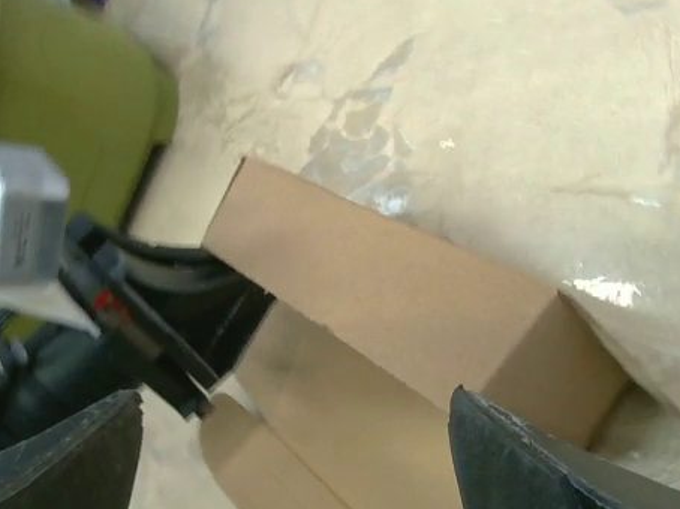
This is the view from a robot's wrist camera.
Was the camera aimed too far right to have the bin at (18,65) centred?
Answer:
yes
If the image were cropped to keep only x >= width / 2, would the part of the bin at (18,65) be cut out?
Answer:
yes
